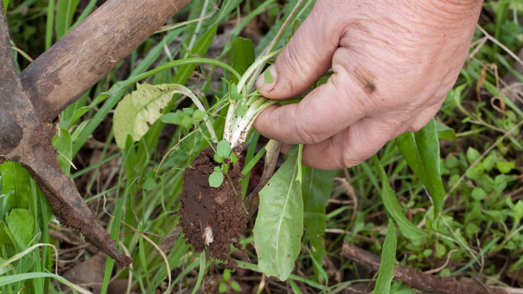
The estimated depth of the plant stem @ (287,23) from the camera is 33.8 centimetres.
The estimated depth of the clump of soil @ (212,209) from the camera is 27.9 centimetres.
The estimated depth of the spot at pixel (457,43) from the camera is 28.2 centimetres.
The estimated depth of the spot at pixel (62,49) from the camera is 27.4 centimetres.
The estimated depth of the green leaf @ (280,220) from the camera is 29.9 centimetres.
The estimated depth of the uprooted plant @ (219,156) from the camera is 27.3 centimetres.
